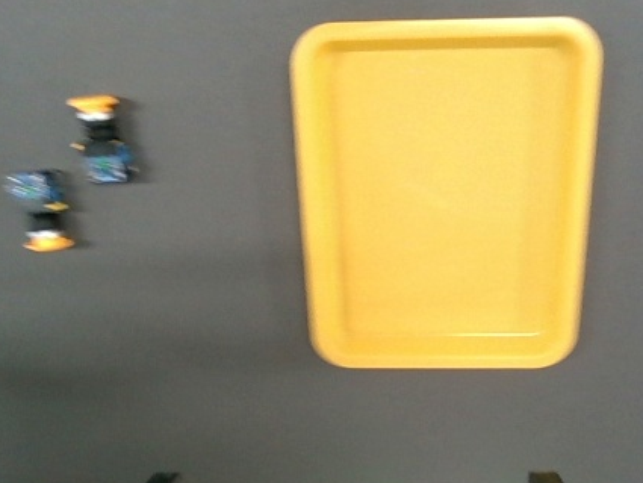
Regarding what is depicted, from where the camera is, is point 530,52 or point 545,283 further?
point 545,283

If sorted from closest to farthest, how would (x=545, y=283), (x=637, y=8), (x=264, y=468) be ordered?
(x=637, y=8)
(x=545, y=283)
(x=264, y=468)

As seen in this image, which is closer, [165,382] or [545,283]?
[545,283]

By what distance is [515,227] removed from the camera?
56.8 cm

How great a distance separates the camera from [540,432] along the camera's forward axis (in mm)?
629

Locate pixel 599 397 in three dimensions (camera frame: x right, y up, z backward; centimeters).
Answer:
(30.7, -17.2, -60.7)

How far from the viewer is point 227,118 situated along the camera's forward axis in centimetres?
58.6

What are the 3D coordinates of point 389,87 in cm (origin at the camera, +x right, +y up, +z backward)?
(6.4, 14.2, -54.8)

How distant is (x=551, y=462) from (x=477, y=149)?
374mm

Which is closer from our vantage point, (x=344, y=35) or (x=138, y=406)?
(x=344, y=35)

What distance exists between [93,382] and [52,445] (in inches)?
4.56

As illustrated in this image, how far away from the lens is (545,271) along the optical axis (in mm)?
575

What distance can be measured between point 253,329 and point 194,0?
32.8 centimetres

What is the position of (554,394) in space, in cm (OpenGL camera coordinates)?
(25.7, -16.9, -61.4)

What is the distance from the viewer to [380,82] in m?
0.55

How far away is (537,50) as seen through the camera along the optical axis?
1.704ft

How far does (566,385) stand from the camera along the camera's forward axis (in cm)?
60.9

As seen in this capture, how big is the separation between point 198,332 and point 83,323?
0.431 feet

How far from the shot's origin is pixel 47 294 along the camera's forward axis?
2.213ft

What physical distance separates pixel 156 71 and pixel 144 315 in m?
0.26

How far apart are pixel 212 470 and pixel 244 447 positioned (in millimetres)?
55

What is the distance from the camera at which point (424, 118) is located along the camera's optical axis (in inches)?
21.71

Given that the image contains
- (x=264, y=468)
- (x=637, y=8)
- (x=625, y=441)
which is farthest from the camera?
(x=264, y=468)
